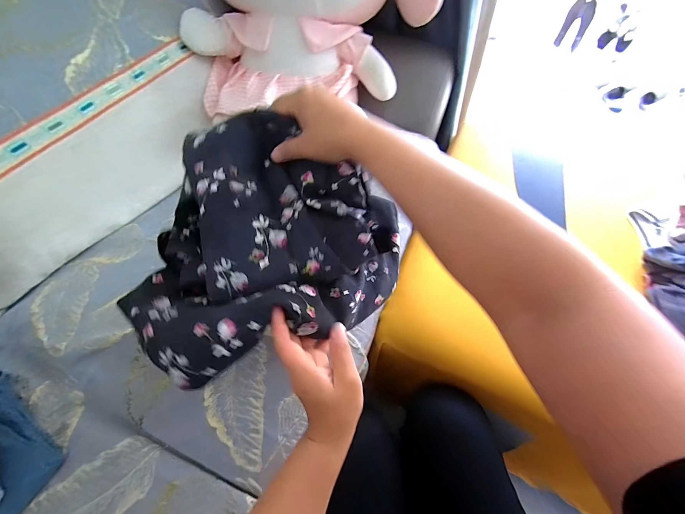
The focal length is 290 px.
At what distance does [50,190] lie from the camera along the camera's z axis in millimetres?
469

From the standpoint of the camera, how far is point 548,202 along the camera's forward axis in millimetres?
660

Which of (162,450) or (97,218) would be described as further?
(97,218)

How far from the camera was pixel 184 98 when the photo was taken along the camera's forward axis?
65.9 centimetres

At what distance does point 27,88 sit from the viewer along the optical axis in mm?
472

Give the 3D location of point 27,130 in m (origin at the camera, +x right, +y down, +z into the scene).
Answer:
(-0.501, -0.201, 0.465)

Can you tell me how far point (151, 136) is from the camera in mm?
611

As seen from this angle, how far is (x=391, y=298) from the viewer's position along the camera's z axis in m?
0.52

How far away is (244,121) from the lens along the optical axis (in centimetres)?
31.0

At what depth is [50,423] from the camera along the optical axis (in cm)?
39.2

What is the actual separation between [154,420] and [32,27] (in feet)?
2.20

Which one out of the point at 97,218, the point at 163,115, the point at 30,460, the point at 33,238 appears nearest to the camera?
the point at 30,460

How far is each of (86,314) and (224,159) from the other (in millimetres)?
402

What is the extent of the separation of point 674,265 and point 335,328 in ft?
1.94

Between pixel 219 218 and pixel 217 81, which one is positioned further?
pixel 217 81

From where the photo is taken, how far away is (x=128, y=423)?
398mm

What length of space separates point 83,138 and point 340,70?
0.53 meters

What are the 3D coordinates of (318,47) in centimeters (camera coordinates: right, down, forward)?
(-5.2, -45.7, 63.8)

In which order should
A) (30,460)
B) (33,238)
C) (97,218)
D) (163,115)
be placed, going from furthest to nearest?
(163,115) → (97,218) → (33,238) → (30,460)

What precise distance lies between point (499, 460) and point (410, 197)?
43.8cm

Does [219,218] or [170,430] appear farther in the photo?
[170,430]

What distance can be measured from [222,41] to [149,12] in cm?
14.4

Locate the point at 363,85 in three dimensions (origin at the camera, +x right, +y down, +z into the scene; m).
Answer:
(0.054, -0.440, 0.750)
